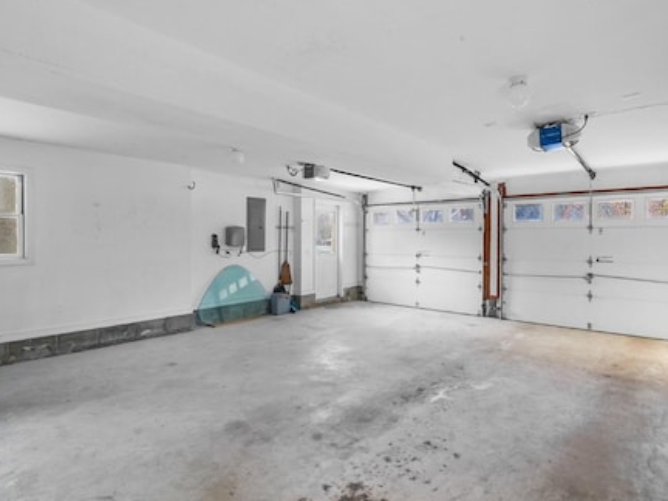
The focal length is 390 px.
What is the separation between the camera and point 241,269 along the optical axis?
6.87 m

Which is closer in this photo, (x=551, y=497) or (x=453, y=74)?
(x=551, y=497)

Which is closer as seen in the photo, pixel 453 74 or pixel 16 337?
pixel 453 74

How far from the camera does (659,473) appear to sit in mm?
2227

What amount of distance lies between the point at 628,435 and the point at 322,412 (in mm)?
2233

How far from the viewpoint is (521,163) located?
527cm

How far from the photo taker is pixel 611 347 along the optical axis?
4.87m

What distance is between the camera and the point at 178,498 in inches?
88.5

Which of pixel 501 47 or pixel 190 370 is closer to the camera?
pixel 501 47

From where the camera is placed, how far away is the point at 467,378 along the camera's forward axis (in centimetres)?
389

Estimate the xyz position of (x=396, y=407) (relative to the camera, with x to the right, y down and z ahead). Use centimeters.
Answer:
(54, 127, 328)

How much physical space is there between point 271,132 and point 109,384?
2.84 meters

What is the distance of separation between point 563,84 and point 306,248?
5656mm

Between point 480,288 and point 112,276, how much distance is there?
5699 millimetres

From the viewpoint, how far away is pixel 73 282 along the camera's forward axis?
508 cm

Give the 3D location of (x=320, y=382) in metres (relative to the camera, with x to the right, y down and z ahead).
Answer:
(-0.09, 1.24, 3.87)

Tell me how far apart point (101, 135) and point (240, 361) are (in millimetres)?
2758

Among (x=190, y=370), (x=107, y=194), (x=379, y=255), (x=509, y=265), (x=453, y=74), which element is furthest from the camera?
(x=379, y=255)

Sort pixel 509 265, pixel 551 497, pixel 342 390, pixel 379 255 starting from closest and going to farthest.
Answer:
pixel 551 497 < pixel 342 390 < pixel 509 265 < pixel 379 255

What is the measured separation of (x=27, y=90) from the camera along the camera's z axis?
7.65 feet

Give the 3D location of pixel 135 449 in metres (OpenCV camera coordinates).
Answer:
(-1.24, 1.26, 2.78)

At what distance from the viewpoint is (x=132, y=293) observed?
5558mm

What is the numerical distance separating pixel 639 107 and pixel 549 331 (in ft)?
12.5
